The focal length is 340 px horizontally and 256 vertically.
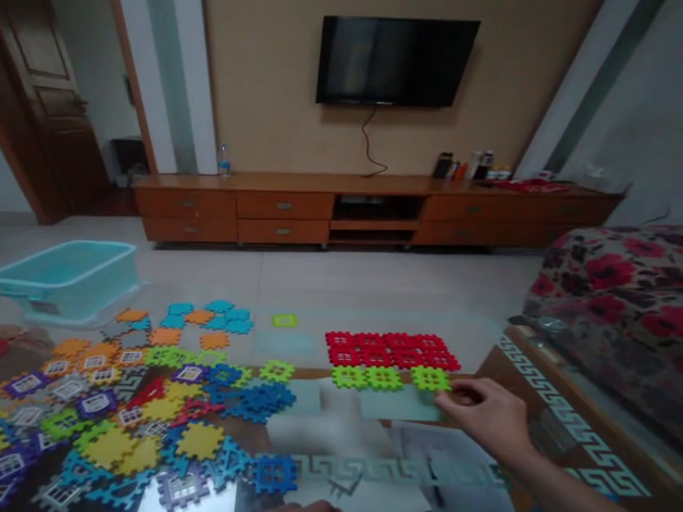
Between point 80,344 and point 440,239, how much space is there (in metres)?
1.91

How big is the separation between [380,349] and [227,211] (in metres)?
1.49

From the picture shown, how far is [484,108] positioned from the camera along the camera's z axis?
7.133 feet

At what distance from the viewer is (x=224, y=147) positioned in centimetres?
191.8

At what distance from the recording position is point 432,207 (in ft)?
6.39

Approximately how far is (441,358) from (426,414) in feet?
0.45

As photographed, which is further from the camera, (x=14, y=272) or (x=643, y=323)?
(x=643, y=323)

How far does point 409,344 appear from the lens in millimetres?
632

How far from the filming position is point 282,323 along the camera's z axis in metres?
0.68

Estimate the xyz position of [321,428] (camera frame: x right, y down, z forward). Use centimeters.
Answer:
(-3.5, 45.1, 61.5)

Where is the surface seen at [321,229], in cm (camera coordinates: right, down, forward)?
(-12.0, -19.0, 195.9)

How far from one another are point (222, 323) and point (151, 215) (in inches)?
56.34

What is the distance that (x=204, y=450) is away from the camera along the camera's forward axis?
358mm

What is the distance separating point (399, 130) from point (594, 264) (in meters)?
1.46

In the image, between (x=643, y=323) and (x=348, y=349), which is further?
(x=643, y=323)

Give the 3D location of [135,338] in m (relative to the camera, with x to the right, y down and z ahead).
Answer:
(-0.380, 0.200, 0.551)

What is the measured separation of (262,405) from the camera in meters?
0.44

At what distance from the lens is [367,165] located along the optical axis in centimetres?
219.5

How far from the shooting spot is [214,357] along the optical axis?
529mm

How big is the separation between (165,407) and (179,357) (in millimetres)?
121
